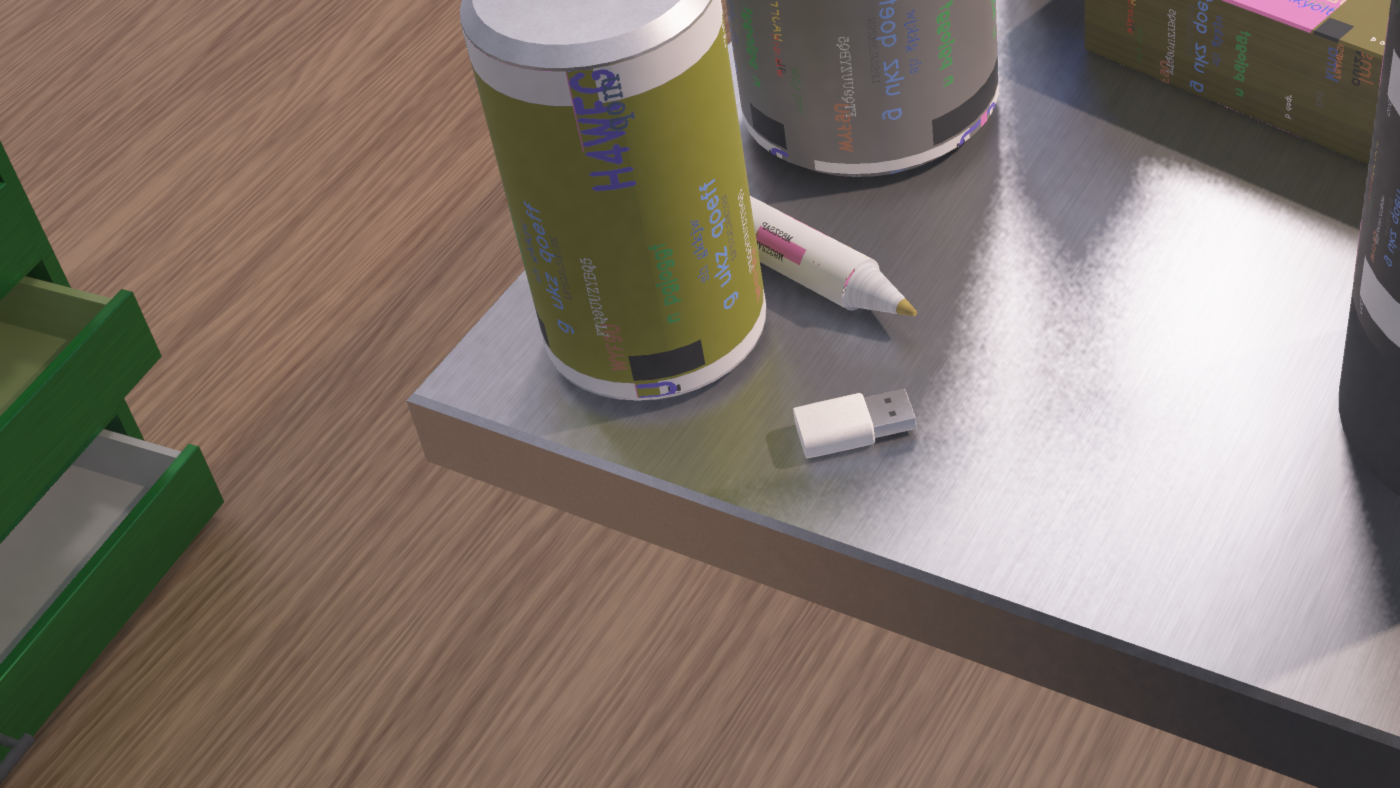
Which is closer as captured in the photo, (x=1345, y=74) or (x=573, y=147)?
(x=573, y=147)

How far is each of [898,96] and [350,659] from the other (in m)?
1.161

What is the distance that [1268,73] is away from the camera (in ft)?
1.936

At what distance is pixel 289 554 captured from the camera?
173.9 centimetres

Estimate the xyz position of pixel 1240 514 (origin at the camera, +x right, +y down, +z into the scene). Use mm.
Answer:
(138, 31, 494)

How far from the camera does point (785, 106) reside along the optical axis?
0.596 meters

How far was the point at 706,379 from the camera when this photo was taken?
0.547 m

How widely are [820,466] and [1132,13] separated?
198 millimetres

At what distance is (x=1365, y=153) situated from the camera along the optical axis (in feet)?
1.905

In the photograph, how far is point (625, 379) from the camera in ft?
1.779

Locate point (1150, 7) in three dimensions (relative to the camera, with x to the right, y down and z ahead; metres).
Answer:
(0.142, -0.122, 0.610)

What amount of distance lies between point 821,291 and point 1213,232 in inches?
4.62

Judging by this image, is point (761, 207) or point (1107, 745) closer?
point (761, 207)

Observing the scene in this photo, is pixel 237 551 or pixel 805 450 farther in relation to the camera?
pixel 237 551

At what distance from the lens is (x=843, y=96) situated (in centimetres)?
58.3

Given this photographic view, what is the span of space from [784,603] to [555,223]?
114.2 centimetres

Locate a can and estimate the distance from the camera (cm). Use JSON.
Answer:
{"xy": [623, 186], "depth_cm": 49.4}

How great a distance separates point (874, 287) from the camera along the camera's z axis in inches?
21.86
